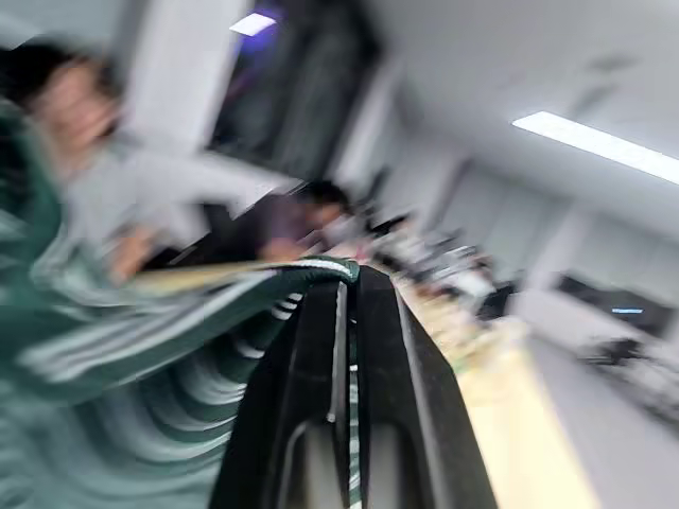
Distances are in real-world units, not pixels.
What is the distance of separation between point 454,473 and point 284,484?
0.026 m

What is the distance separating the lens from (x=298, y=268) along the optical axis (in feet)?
0.284

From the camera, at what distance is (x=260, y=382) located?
6.3cm

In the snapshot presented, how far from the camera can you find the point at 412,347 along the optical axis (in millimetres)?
64

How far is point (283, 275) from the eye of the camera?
87 mm

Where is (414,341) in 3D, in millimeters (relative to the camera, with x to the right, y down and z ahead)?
(15, 15, 66)

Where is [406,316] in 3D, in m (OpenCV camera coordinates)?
(0.014, 0.010, 0.072)

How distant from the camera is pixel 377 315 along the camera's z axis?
0.232 feet

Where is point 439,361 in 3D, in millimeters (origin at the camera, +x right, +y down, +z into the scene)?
(20, 18, 65)

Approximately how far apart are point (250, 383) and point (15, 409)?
142 mm

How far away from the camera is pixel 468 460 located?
5.3 cm

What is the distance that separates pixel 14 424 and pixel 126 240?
92.7cm

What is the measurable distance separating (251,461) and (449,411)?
35 mm

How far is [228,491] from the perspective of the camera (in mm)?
51

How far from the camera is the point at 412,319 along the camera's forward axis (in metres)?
0.072

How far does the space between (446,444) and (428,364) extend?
0.014 metres

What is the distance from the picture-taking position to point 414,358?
0.062 metres
